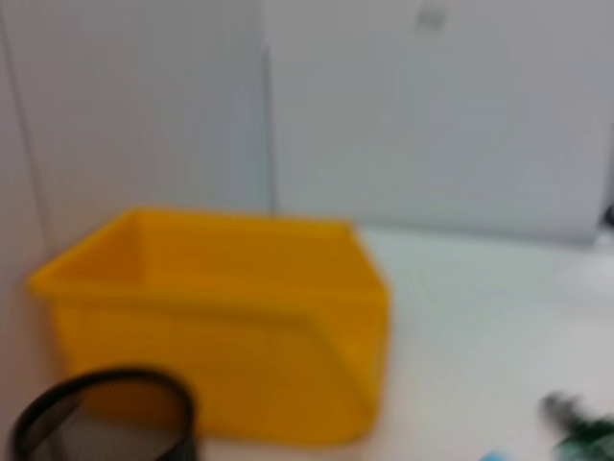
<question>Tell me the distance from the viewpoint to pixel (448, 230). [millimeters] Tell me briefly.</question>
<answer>The estimated depth of pixel (448, 230) from the camera is 743 mm.</answer>
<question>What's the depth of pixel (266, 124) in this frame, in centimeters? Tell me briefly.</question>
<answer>In this image, the depth of pixel (266, 124) is roughly 75.9 cm.</answer>
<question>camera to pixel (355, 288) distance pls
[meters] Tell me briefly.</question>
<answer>Looking through the camera, pixel (355, 288) is about 0.465 m away.</answer>
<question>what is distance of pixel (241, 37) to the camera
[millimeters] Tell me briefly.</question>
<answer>Along the camera's viewing axis, pixel (241, 37) is 675 mm out.</answer>
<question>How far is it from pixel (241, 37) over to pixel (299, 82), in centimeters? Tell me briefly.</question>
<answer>Pixel (241, 37) and pixel (299, 82) sit about 9.2 cm from each other.</answer>
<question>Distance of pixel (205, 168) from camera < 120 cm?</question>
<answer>yes</answer>
